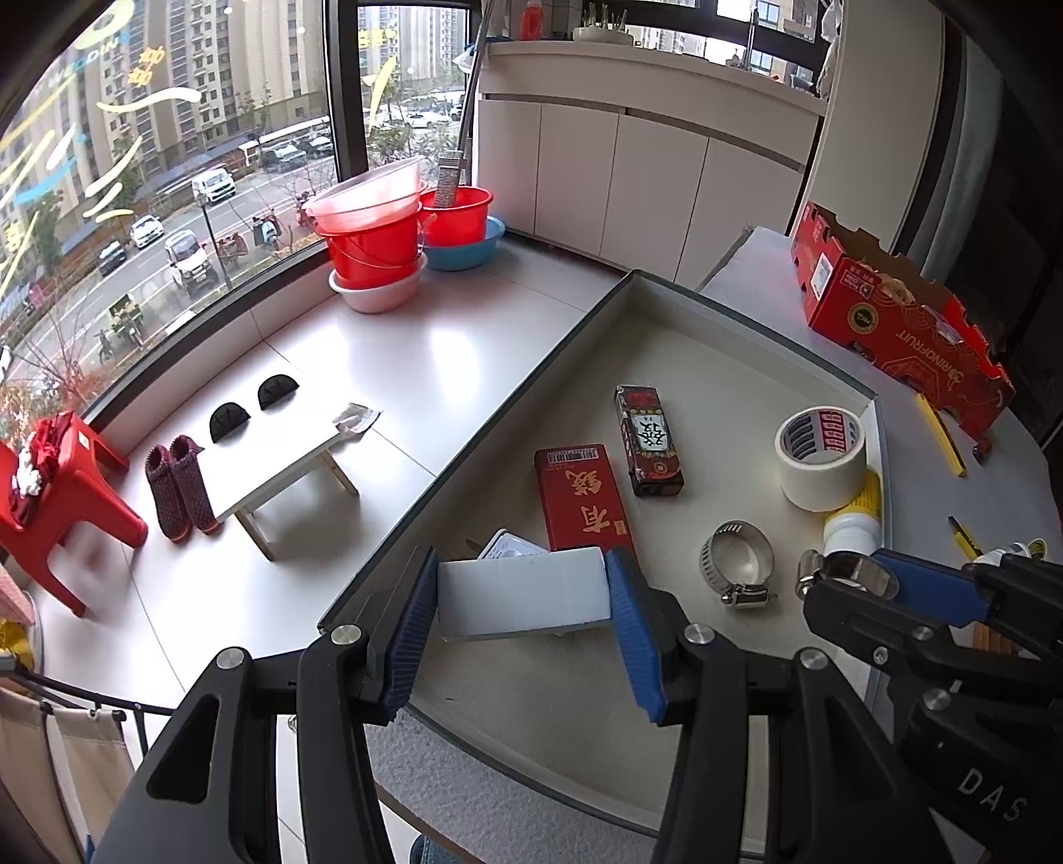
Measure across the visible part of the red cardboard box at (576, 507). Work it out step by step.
Actual span ≈ 3.4 cm
Endpoints: (544, 513), (620, 499)
Span in pixels = √((620 - 544)² + (513 - 499)²) = 77 px
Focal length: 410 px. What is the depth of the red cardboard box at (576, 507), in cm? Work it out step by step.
Distance = focal length × actual span / span in pixels = 410 × 3.4 / 77 = 18.1 cm
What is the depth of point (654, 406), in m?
0.21
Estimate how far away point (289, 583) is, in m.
0.68
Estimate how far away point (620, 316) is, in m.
0.27
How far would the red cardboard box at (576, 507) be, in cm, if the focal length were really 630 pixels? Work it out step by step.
Distance = focal length × actual span / span in pixels = 630 × 3.4 / 77 = 27.8 cm
